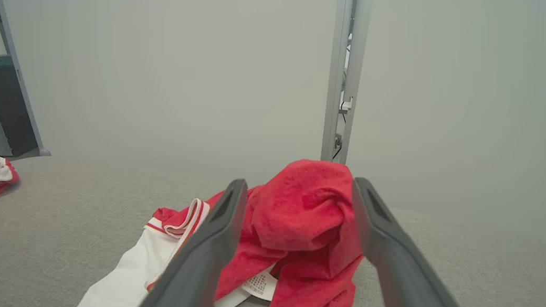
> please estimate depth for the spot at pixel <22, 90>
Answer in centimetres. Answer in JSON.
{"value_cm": 86.0}
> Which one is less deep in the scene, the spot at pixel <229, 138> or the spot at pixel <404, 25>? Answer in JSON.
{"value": "spot at pixel <404, 25>"}
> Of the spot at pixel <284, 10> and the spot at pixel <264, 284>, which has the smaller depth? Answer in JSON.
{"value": "spot at pixel <264, 284>"}
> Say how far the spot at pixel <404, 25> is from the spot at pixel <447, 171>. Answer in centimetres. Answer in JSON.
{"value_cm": 37.9}
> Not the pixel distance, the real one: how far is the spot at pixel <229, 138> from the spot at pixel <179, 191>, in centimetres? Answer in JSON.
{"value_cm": 33.9}
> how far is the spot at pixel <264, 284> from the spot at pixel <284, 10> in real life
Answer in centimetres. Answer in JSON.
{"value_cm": 58.2}
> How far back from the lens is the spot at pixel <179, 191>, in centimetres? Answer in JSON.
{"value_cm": 43.2}
